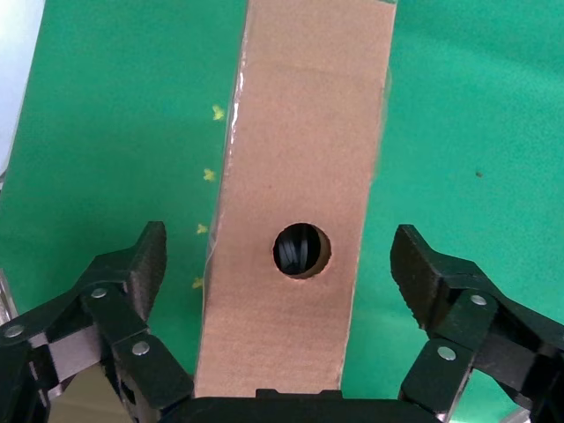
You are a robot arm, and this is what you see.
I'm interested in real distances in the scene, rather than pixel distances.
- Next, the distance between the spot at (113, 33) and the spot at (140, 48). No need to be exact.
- 3cm
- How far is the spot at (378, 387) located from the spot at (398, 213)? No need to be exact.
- 17cm
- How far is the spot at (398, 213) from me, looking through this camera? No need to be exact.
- 38cm
